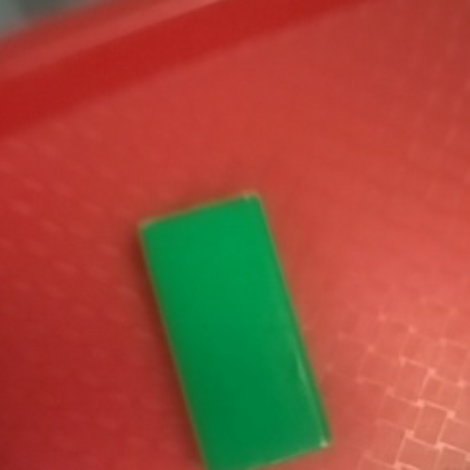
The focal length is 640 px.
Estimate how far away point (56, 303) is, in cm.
15.2
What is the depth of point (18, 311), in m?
0.151
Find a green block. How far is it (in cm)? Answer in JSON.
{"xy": [214, 268], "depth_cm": 14.3}
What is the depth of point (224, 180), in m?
0.160
